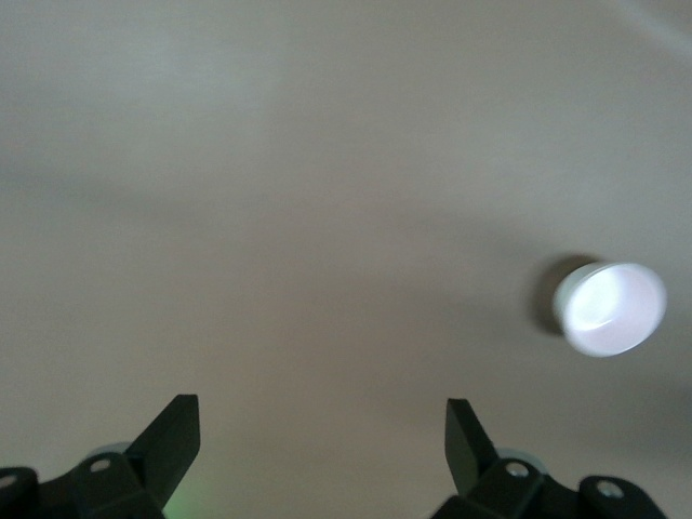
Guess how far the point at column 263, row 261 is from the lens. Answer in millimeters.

Approximately 534 millimetres.

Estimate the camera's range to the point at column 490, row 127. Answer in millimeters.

Approximately 495 millimetres.

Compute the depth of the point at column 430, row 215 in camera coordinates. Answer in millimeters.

Approximately 523 millimetres.

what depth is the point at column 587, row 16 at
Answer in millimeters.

Approximately 464 millimetres.

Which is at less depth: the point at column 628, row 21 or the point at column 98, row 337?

The point at column 628, row 21.

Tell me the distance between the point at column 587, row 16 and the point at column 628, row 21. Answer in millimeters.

Approximately 47 millimetres.

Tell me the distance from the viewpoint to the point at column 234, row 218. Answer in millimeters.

Approximately 518 millimetres.

